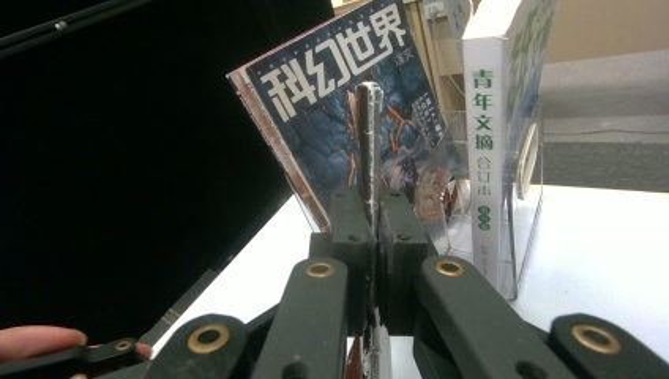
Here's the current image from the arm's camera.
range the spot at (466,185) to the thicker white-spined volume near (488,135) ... 26.6 cm
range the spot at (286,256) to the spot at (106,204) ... 88.1 cm
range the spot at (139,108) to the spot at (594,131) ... 176.8 cm
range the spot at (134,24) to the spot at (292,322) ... 128.7 cm
